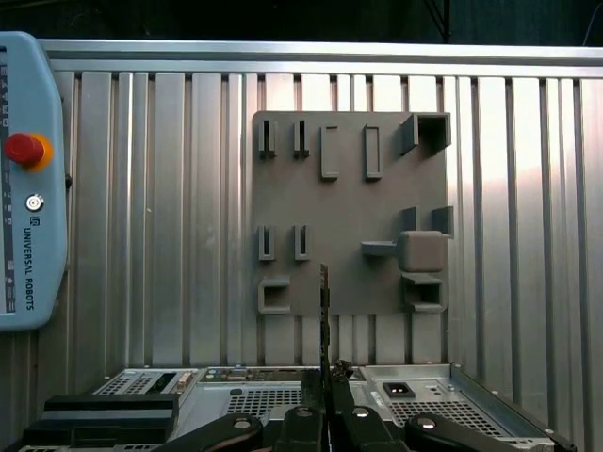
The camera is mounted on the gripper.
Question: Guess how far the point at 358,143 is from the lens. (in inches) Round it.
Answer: 16 inches

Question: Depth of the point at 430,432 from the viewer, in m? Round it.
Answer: 0.10 metres

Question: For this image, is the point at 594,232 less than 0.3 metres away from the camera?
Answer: no

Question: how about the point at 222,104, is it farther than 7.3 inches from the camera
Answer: yes

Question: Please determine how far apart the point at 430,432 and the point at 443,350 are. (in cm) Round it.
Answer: 33 centimetres

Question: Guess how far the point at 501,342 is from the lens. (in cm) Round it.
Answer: 40 centimetres

